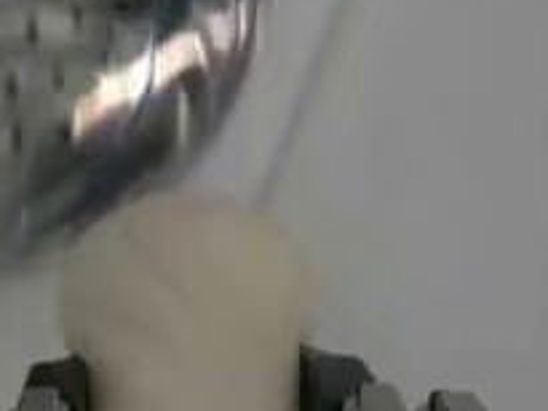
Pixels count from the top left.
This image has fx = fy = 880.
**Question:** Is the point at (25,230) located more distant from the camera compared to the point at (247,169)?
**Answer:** no

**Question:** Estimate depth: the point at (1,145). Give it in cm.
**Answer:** 37 centimeters

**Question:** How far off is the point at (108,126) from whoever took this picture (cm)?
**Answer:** 39 centimeters

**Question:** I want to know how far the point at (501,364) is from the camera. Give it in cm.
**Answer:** 48 centimeters

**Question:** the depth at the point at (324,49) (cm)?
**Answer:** 71 centimeters

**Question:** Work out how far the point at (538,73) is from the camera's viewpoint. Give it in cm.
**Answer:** 57 centimeters

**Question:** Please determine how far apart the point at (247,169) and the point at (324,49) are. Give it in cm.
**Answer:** 13 centimeters

